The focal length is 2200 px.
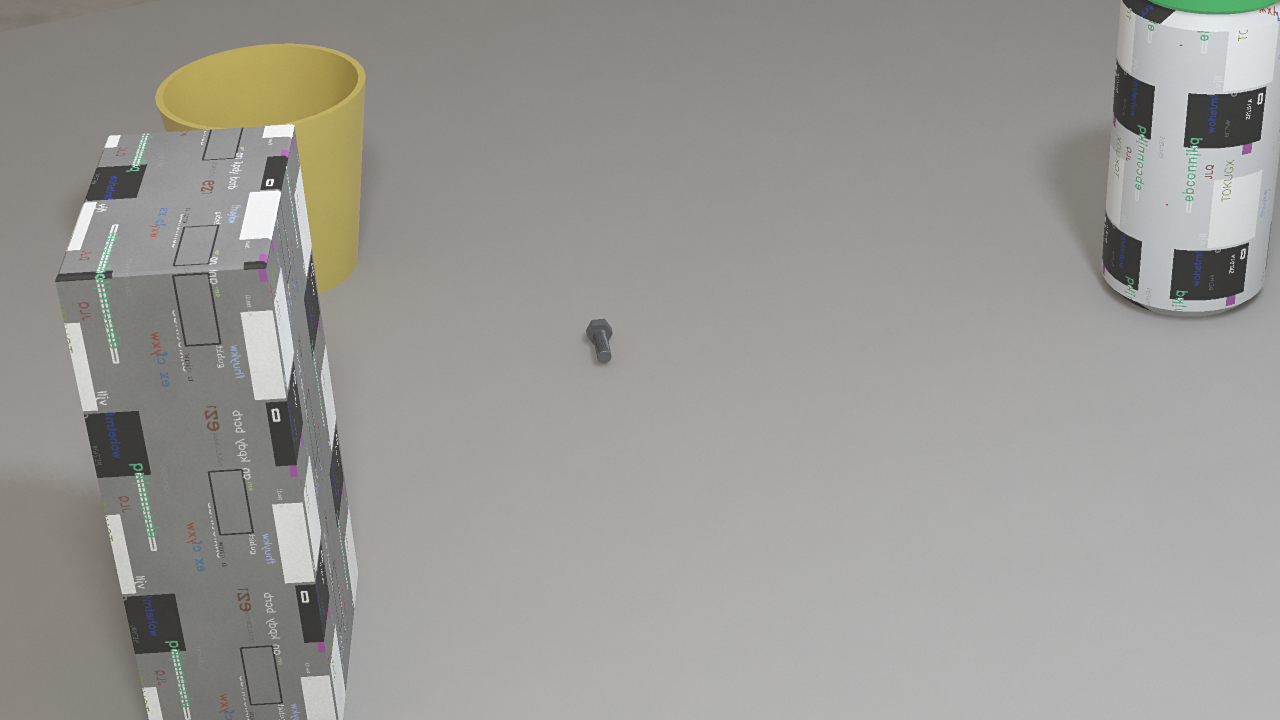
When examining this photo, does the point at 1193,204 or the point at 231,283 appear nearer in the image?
the point at 231,283

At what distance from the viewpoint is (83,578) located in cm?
79.1

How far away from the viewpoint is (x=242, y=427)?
2.104 ft

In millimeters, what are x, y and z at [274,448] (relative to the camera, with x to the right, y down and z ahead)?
(-107, 26, 646)

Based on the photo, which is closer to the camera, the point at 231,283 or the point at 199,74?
the point at 231,283

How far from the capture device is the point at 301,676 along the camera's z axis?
0.691 metres

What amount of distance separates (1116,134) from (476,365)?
0.907 feet

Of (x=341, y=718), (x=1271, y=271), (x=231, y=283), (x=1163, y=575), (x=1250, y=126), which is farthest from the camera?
(x=1271, y=271)

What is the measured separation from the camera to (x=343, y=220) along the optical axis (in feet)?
3.113

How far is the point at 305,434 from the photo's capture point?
0.672 m

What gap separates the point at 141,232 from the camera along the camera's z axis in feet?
2.079

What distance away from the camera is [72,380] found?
0.907 metres

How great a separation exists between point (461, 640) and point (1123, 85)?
1.144ft

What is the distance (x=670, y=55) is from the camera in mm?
1159

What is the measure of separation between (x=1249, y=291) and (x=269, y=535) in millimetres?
443

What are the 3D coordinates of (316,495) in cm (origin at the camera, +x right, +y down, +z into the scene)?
(-10.1, 4.2, 68.8)

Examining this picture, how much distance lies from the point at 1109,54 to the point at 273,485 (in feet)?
2.056

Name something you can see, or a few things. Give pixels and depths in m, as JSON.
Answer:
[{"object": "box", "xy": [214, 423], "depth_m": 0.640}]
